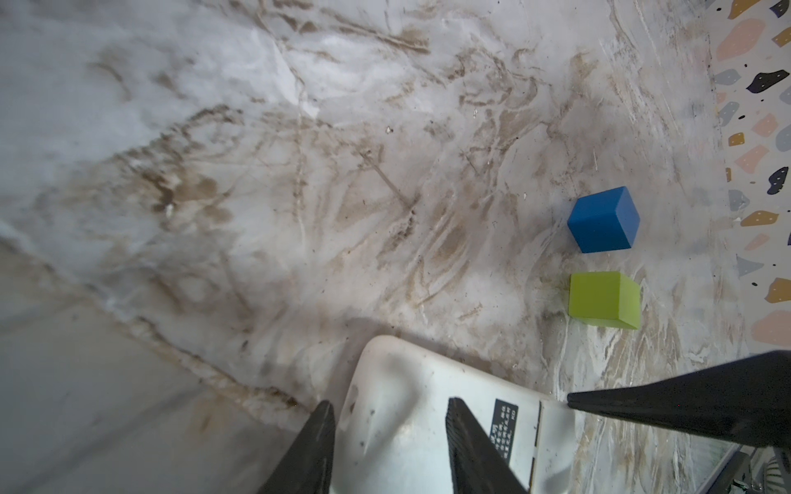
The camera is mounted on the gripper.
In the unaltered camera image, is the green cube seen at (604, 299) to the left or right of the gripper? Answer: Right.
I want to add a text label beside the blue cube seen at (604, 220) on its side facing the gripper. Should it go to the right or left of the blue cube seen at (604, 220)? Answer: Left.
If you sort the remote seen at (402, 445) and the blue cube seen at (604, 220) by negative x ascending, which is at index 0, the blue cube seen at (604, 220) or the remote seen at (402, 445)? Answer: The blue cube.
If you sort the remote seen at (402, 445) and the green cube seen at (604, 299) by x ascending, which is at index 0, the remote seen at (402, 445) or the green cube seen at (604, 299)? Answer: The remote.
